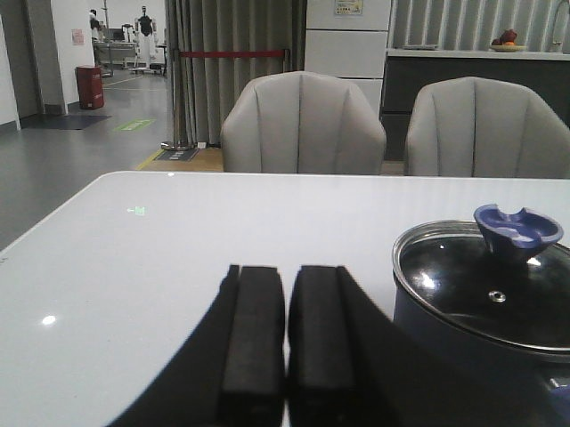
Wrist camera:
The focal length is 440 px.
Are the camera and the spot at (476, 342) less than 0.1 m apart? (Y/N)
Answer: N
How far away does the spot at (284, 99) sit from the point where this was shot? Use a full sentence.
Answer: The range from the camera to the spot at (284, 99) is 1.26 m.
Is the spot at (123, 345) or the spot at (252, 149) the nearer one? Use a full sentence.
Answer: Out of the spot at (123, 345) and the spot at (252, 149), closest to the camera is the spot at (123, 345).
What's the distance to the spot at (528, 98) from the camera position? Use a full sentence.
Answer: The scene depth at the spot at (528, 98) is 1.23 m.
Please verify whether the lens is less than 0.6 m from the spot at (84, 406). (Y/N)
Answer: Y
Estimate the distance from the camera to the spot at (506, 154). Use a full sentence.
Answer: The scene depth at the spot at (506, 154) is 1.25 m.
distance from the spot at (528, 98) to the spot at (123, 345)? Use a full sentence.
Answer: Taking depth into account, the spot at (528, 98) and the spot at (123, 345) are 1.24 m apart.
